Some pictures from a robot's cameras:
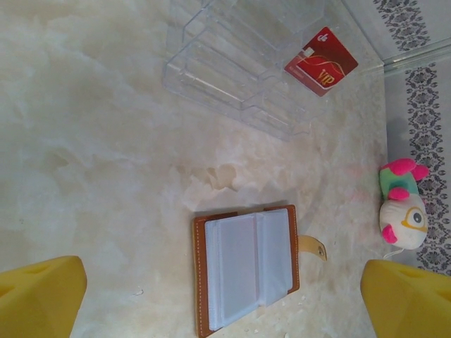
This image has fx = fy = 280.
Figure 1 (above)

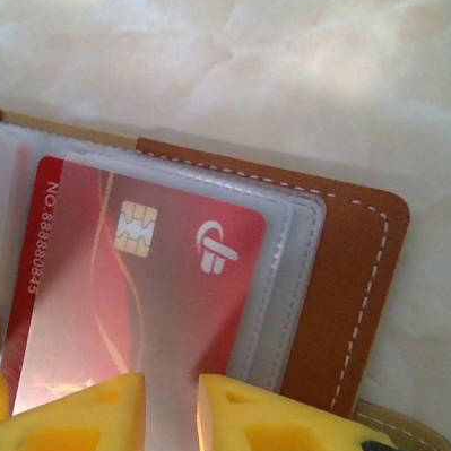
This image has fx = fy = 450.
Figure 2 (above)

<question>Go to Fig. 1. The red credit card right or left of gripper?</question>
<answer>Right.</answer>
